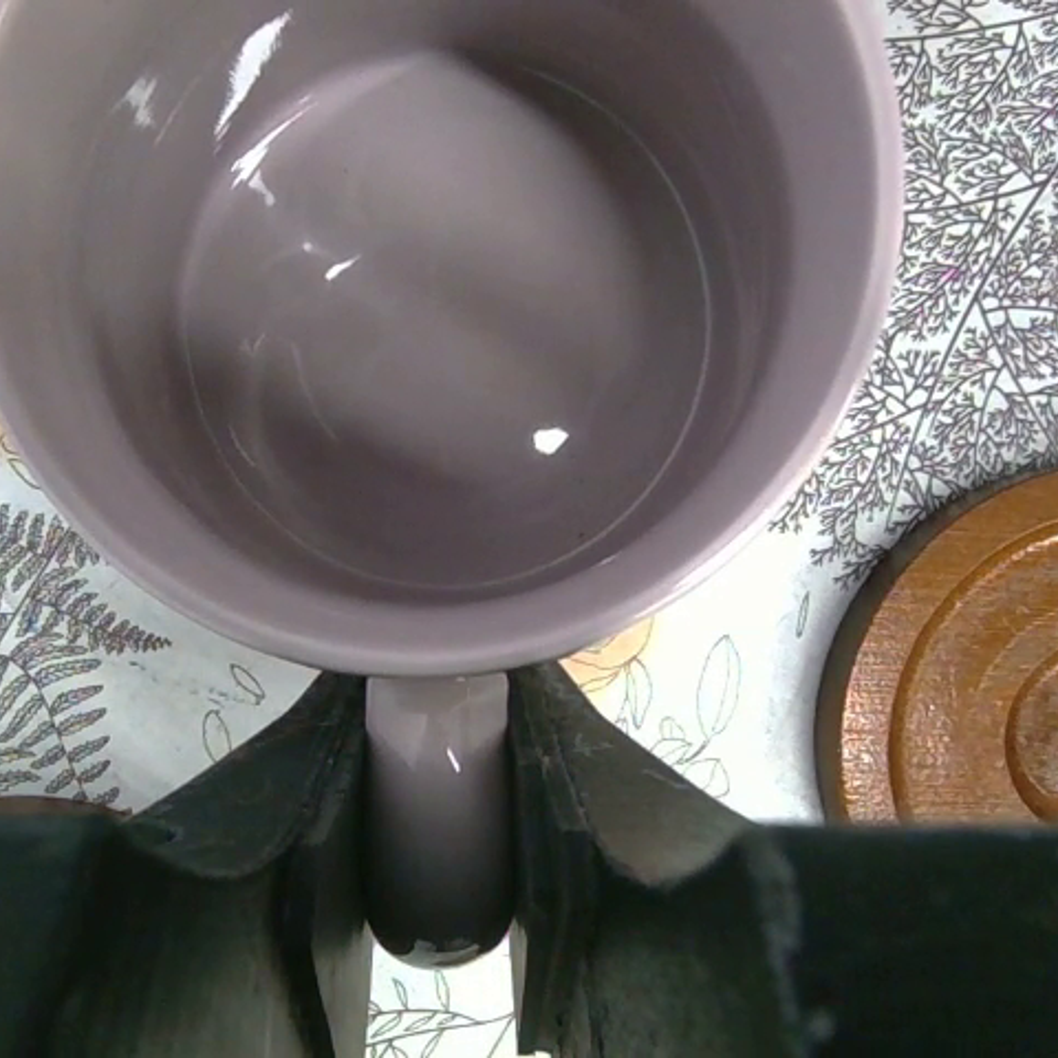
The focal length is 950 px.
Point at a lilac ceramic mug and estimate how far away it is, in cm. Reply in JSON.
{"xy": [422, 265], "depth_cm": 13.2}
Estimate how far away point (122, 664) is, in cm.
18.7
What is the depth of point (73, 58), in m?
0.10
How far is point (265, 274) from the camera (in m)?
0.13
